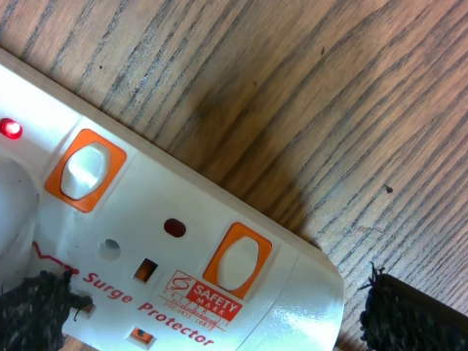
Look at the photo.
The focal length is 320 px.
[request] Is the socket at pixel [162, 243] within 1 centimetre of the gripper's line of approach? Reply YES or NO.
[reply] NO.
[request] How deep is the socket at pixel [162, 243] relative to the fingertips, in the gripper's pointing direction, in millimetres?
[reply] About 10 millimetres.
